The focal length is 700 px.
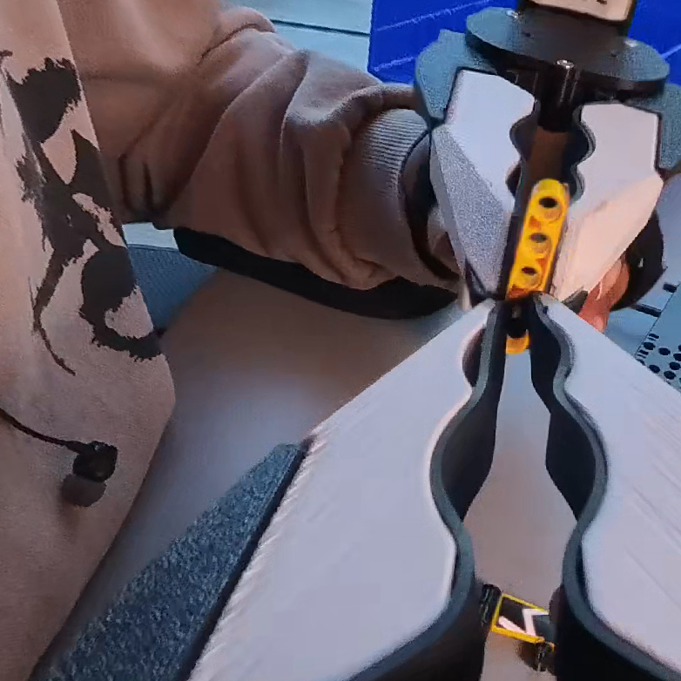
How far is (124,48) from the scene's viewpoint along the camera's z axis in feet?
1.199

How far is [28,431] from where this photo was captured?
0.825ft

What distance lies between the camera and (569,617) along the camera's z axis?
0.071 metres

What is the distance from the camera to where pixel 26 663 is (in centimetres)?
23.9

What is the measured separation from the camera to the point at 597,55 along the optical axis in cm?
22.8

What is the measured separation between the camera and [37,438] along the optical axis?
0.255 m

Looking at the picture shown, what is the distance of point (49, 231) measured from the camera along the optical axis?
0.951 ft

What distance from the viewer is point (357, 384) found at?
0.353m

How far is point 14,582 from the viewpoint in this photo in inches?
9.33
